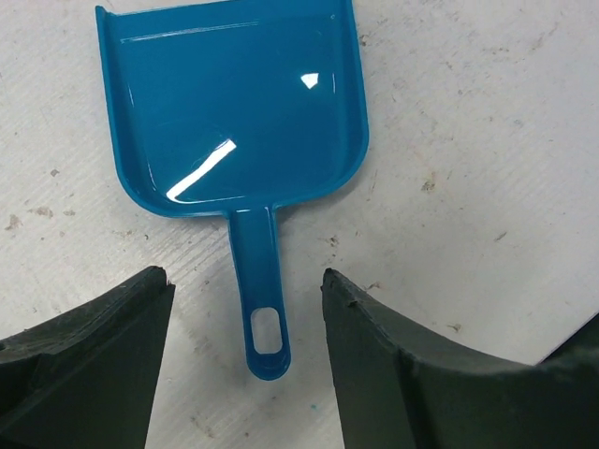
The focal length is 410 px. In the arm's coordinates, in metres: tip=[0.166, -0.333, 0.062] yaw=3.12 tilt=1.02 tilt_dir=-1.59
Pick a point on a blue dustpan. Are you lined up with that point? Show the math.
Blue dustpan: pixel (235, 83)
Where the gripper would land if it went straight down: (247, 277)
Error right in the image ~ -0.008 m
Error up in the image ~ 0.098 m
Image right, in the arm's axes = (cos(yaw), sin(yaw)) = (cos(3.12), sin(3.12)) = (-1.000, 0.022)
Image up, in the arm's axes = (-sin(yaw), cos(yaw)) = (-0.022, -1.000)
Move = error right * image right + error up * image up = -0.008 * (-1.000, 0.022) + 0.098 * (-0.022, -1.000) = (0.006, -0.098) m
Target = tip + move = (0.166, -0.333) + (0.006, -0.098) = (0.172, -0.431) m
Distance to move = sqrt(0.006**2 + (-0.098)**2) = 0.098 m
Lined up (within 0.02 m)? 0.098 >= 0.02, so no
